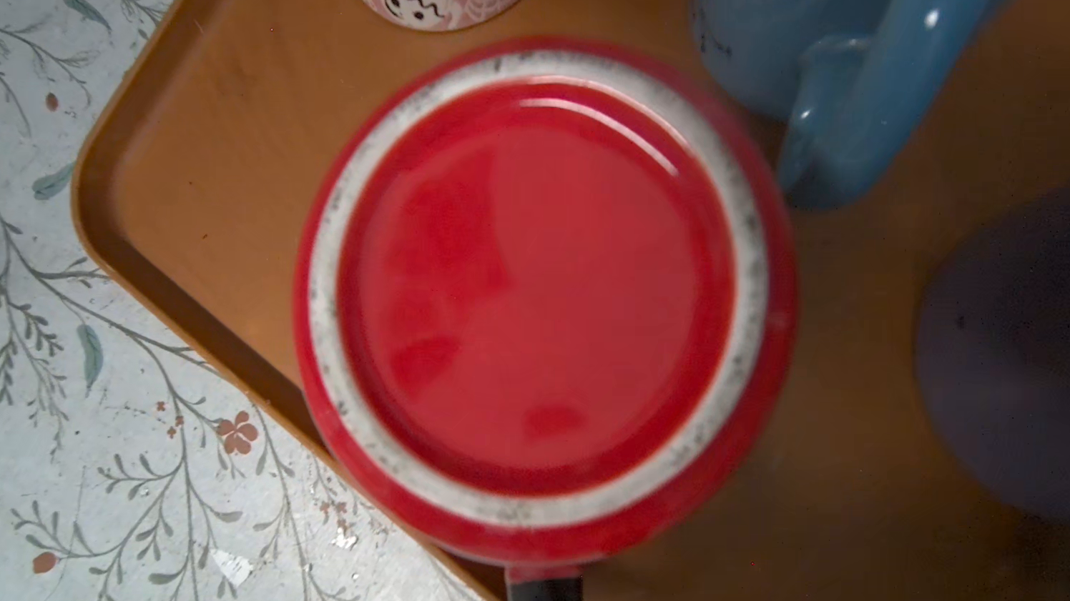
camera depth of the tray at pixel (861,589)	5.4 inches
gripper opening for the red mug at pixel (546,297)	3.0 inches
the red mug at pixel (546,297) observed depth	3.0 inches
